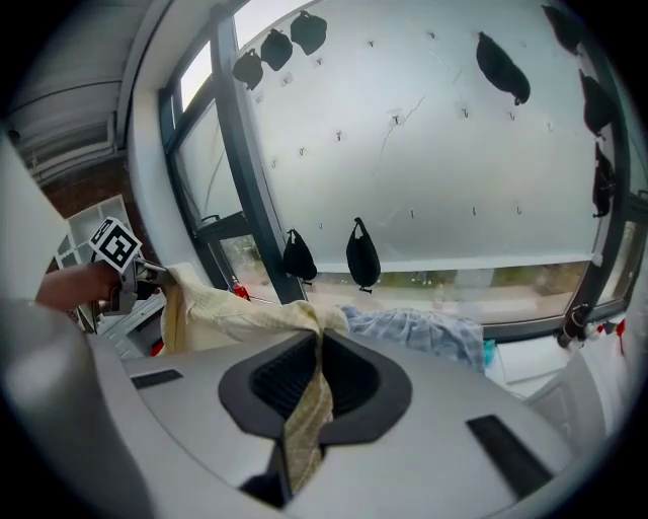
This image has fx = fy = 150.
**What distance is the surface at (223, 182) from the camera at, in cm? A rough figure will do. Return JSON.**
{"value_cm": 74}

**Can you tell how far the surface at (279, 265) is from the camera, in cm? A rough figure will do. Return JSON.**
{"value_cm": 77}

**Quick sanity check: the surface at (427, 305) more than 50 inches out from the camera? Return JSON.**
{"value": false}

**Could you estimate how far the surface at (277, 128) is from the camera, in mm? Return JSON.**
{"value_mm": 507}

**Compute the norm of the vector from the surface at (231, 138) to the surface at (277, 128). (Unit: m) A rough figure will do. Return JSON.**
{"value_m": 0.23}

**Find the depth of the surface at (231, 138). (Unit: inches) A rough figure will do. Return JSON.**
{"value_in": 21}

